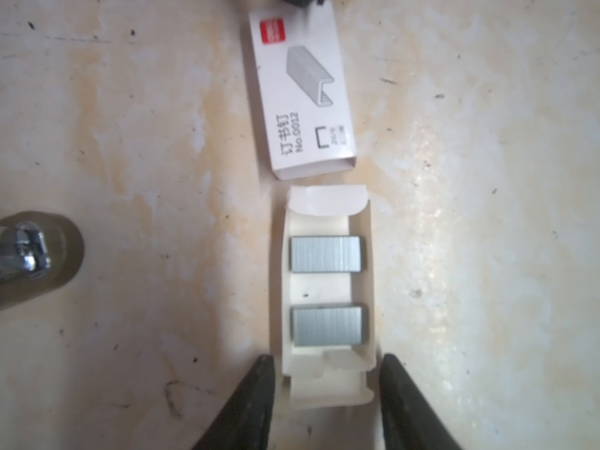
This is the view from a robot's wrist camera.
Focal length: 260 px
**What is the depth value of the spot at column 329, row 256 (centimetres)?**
9.6 centimeters

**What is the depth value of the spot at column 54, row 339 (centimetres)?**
10.9 centimeters

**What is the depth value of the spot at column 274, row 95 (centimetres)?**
9.2 centimeters

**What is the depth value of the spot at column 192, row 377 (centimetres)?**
10.4 centimeters

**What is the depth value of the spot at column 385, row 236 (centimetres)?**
10.1 centimeters

